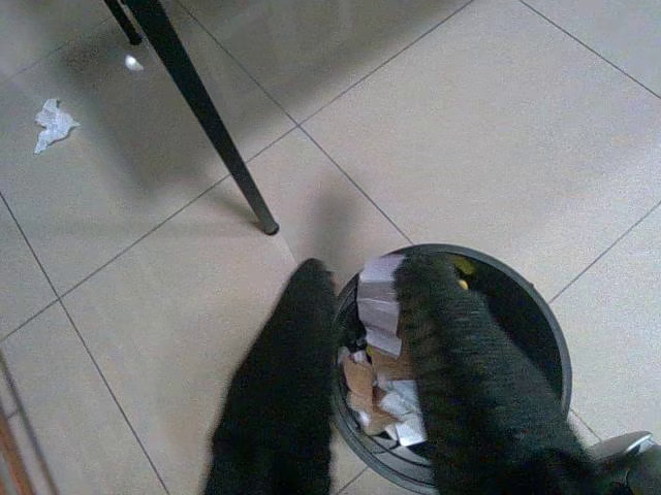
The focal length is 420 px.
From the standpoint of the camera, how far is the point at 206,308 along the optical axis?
0.707 meters

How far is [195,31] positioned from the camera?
2.830ft

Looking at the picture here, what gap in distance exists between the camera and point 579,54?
805mm

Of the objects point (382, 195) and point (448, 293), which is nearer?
point (448, 293)

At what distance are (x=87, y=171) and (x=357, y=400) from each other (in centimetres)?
66.6

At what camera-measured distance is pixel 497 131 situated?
765mm

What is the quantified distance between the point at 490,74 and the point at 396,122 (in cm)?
20.8

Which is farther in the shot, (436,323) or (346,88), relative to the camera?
(346,88)

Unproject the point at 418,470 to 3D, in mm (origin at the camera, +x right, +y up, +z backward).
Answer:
(97, -255, -474)

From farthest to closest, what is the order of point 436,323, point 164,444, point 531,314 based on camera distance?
point 164,444 → point 531,314 → point 436,323

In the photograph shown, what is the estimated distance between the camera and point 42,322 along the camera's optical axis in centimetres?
70.4

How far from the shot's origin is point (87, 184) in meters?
0.802

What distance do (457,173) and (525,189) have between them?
4.70 inches

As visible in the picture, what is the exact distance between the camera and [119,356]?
26.73 inches

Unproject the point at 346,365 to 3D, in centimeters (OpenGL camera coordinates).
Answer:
(1.8, -16.2, -56.7)

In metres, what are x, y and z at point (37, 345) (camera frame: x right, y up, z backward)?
(-0.491, -0.166, -0.695)

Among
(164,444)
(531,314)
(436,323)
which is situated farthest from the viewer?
(164,444)

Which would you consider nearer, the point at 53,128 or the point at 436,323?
the point at 436,323

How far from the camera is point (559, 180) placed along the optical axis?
730 mm

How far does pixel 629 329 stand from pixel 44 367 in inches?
36.84

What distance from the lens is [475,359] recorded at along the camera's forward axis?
6.2 cm

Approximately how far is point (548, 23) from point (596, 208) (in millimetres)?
396

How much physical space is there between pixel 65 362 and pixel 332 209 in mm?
506
